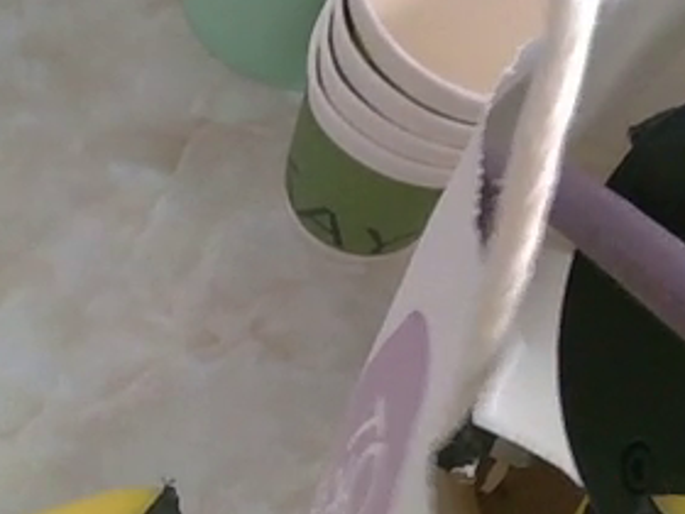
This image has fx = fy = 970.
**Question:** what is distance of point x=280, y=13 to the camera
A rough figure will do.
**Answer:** 39 centimeters

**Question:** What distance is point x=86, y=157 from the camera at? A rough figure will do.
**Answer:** 40 centimeters

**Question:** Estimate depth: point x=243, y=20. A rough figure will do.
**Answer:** 40 centimeters

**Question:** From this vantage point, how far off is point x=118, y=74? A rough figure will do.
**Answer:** 42 centimeters

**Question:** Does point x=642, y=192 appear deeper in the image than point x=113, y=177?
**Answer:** No

